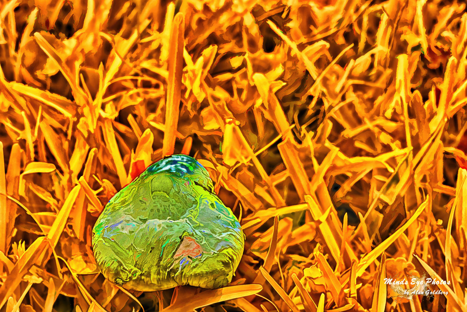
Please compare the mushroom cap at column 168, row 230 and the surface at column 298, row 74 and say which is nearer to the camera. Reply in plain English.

The mushroom cap at column 168, row 230.

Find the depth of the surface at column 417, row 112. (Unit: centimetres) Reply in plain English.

Its depth is about 18.8 centimeters.

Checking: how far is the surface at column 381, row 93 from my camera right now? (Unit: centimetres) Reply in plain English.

18.8 centimeters or so.

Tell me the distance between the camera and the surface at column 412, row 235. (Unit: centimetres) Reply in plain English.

Somewhere near 18.4 centimeters.

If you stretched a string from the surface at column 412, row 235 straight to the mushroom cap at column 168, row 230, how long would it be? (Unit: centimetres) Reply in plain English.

About 8.2 centimeters.

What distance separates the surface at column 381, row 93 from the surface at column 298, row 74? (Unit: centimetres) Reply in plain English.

Around 2.9 centimeters, point to point.

